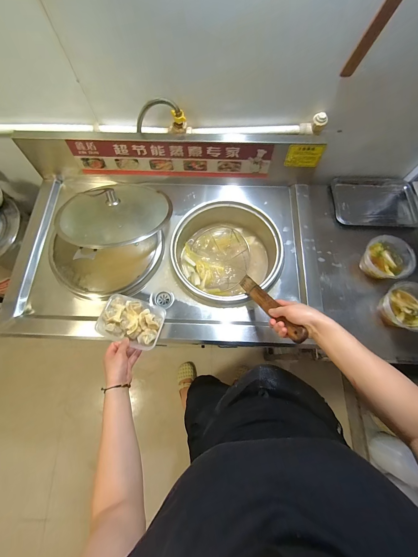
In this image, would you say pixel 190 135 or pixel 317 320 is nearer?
pixel 317 320

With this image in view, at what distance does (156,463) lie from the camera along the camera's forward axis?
118.6 cm

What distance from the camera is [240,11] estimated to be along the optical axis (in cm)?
51.2

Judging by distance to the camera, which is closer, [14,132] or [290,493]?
[290,493]

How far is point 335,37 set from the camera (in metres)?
0.498

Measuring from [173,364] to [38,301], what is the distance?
2.846 feet

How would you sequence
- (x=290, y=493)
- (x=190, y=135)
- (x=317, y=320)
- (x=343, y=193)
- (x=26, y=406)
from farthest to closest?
1. (x=26, y=406)
2. (x=343, y=193)
3. (x=190, y=135)
4. (x=317, y=320)
5. (x=290, y=493)

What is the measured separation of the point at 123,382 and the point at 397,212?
1047 mm

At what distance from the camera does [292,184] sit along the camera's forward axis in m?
0.775

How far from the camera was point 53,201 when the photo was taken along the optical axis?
2.453 ft

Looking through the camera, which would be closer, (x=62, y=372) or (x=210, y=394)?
(x=210, y=394)

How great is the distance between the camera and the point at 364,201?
2.836 feet

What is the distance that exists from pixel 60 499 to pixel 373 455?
4.739 feet

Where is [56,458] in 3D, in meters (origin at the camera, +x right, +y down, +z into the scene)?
(-0.736, 0.866, 1.125)

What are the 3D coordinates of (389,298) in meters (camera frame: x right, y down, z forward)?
(0.517, 0.057, 0.670)

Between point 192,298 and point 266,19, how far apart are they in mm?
671

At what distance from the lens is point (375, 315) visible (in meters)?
0.717

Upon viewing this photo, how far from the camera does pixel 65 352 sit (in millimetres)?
1232

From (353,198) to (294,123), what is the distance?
36.5 cm

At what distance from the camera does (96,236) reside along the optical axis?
60.7cm

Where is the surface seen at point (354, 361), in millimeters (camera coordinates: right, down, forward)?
(243, 138, 389)

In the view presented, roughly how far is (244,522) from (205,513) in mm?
35

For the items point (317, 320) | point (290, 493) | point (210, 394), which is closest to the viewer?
point (290, 493)
